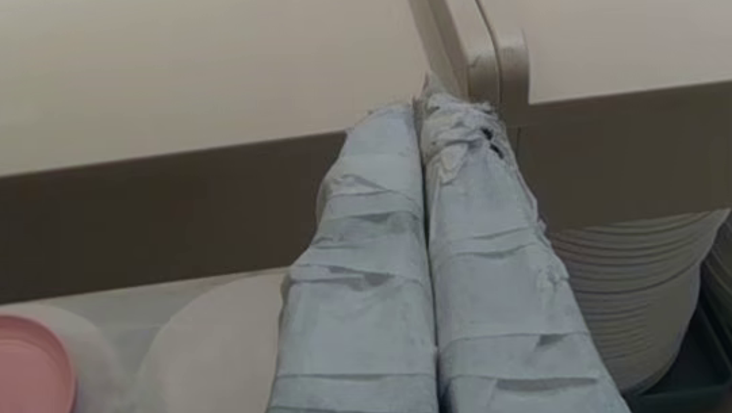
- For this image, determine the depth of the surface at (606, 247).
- Somewhere near 25.7 in.
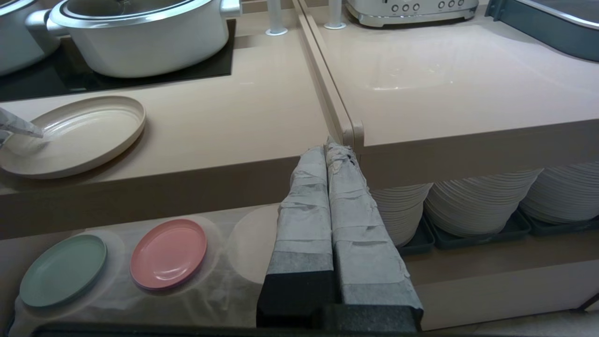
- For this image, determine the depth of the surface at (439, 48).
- Somewhere near 24.1 in.
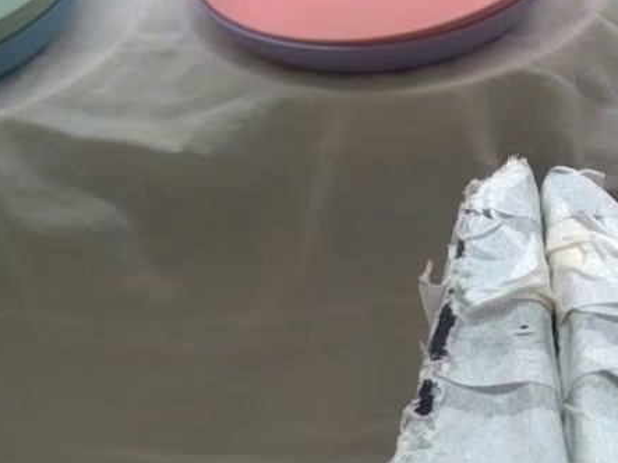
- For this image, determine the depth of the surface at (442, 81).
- Somewhere near 16.7 in.
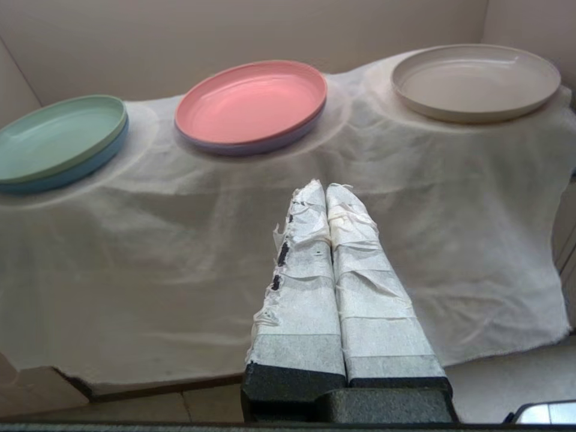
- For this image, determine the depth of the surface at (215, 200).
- Somewhere near 17.2 in.
